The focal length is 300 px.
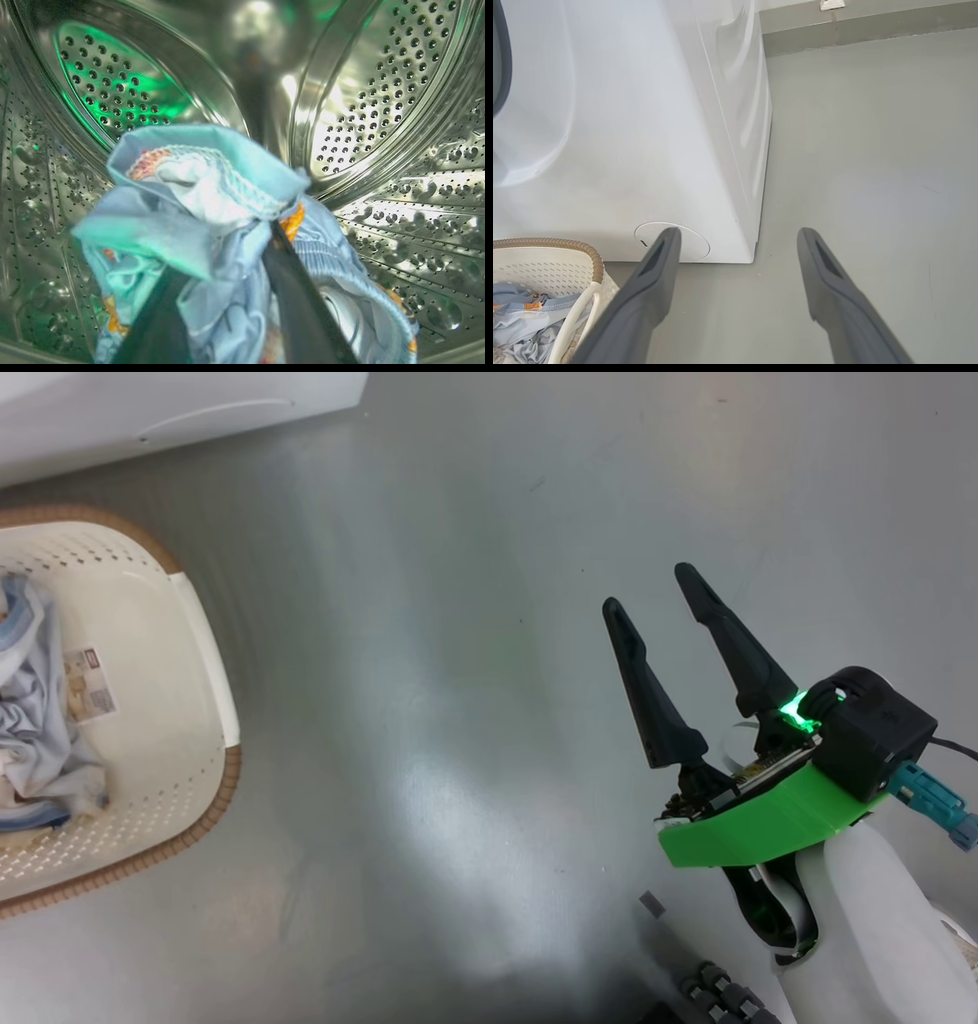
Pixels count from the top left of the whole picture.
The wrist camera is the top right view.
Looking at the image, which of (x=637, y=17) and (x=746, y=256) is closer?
(x=637, y=17)

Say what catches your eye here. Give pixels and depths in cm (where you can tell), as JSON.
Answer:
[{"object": "white bracket", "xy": [832, 1], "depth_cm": 83.9}, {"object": "darker skirting band", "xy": [914, 24]}]

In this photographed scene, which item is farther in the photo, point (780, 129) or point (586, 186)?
point (780, 129)

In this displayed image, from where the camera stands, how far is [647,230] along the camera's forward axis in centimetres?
37.8

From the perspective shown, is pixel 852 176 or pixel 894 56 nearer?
pixel 852 176

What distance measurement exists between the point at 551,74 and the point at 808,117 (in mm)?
504

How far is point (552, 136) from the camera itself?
0.293 meters

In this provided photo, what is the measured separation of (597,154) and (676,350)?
264 mm

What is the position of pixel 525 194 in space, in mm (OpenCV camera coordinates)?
(-261, 16, 354)

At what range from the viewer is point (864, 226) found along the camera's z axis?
431 millimetres

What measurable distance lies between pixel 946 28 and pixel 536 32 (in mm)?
915

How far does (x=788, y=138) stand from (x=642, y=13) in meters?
0.454

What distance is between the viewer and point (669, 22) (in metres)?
0.188

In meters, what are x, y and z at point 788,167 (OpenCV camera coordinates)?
(0.099, -0.027, 0.549)

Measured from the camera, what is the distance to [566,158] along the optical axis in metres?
0.295

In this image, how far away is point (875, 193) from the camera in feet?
1.527

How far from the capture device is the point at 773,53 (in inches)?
33.70

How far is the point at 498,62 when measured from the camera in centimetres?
24.3
